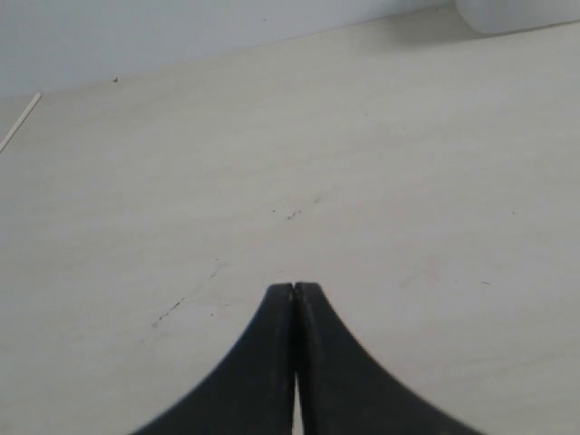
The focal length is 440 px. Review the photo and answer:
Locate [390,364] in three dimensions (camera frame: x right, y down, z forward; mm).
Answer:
(59, 97, 259)

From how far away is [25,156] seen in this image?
0.534 m

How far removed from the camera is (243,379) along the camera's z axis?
0.073 metres

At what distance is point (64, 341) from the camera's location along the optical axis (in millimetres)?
321

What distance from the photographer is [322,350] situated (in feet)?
0.270

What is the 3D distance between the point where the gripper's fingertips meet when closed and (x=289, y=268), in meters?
0.208

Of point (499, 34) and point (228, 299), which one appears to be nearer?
point (228, 299)

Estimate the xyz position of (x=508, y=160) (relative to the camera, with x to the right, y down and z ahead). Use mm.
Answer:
(178, -29, 362)

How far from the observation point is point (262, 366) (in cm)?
7.7

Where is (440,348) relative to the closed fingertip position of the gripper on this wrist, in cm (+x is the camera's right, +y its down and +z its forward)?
(8.6, 5.5, 14.0)

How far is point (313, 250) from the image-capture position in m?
0.335

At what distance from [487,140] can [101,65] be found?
526 mm

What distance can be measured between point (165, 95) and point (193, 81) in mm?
43

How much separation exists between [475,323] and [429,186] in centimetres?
12.5

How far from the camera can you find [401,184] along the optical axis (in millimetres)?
368

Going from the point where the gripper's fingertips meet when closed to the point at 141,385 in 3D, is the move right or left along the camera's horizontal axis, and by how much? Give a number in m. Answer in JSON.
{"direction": "left", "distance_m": 0.094}

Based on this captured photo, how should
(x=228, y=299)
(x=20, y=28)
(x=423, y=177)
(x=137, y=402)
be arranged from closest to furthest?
1. (x=137, y=402)
2. (x=228, y=299)
3. (x=423, y=177)
4. (x=20, y=28)

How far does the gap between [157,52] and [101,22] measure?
78 mm

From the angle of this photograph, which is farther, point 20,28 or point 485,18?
point 20,28

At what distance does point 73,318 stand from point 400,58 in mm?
430

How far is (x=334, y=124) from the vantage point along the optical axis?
0.452 m

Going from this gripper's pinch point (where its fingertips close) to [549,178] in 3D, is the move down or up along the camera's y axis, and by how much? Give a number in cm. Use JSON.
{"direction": "up", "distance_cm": 4.6}

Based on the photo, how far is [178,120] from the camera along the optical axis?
1.723 ft

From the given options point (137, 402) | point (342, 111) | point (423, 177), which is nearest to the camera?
point (137, 402)

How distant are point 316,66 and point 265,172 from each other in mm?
202

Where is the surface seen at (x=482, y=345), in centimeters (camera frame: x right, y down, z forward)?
(11.1, 8.4, 25.6)

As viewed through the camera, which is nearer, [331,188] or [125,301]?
[125,301]
